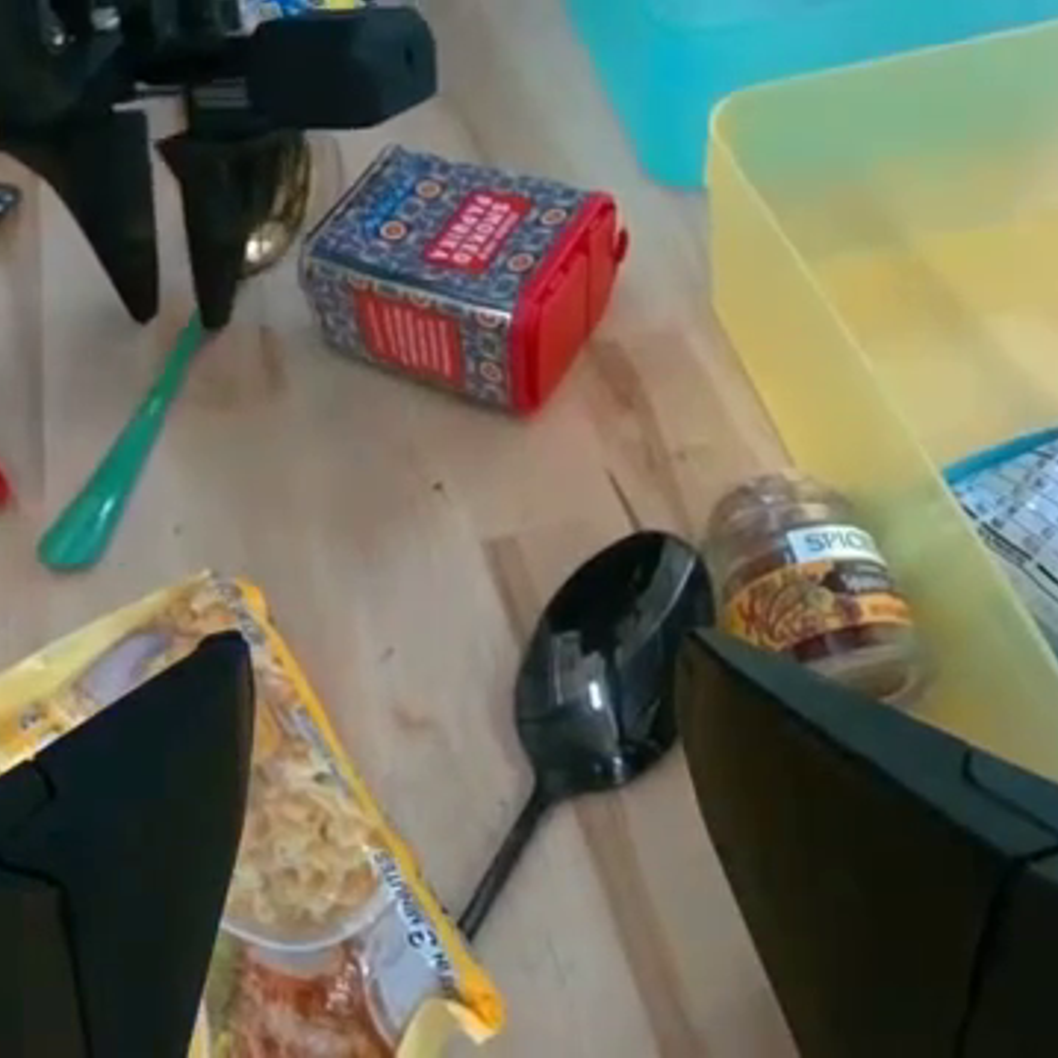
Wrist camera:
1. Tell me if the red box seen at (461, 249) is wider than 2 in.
Yes
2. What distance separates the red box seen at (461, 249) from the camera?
Roughly 29.3 cm
